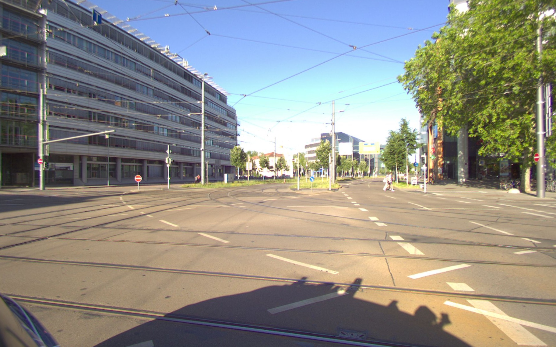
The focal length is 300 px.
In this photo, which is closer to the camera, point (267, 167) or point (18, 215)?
point (18, 215)

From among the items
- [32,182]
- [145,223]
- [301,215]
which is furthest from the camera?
[32,182]

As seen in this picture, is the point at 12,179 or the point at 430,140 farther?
the point at 430,140

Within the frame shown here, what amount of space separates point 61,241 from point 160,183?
175 feet

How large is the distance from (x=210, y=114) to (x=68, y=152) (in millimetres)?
41829

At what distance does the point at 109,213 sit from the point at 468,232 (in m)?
14.3

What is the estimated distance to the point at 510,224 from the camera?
1050 centimetres

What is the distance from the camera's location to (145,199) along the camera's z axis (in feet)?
74.5

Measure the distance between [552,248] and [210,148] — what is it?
7634cm

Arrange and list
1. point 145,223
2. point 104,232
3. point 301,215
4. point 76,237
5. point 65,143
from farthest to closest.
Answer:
point 65,143, point 301,215, point 145,223, point 104,232, point 76,237

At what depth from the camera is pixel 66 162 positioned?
1640 inches

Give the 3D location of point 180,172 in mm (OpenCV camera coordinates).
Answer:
(-21204, -125, 65454)

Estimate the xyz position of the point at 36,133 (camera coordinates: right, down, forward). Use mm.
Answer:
(-31311, -5049, 38494)

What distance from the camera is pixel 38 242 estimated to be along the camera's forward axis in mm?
7382

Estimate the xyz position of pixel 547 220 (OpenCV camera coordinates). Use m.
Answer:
(9.72, 1.67, 11.25)

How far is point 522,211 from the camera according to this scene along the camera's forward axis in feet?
48.6

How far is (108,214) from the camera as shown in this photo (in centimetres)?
1361

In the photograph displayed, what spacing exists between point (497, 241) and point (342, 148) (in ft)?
174

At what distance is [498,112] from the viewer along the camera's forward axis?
79.7 ft

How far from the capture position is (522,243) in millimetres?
7295

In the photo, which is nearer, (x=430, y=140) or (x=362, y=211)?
(x=362, y=211)

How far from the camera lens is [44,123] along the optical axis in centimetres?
3394

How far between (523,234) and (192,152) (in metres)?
66.5
